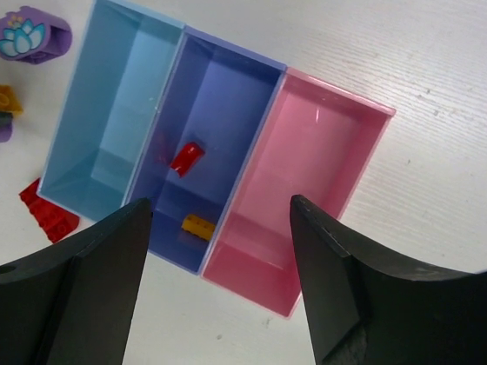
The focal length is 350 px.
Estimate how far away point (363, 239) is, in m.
0.09
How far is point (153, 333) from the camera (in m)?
0.36
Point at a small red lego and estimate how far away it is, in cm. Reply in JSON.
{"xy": [190, 152], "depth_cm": 30.1}
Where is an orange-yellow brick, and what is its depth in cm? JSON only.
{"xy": [194, 225], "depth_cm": 31.1}
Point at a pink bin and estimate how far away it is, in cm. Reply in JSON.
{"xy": [322, 132], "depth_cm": 29.2}
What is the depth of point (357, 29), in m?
0.28
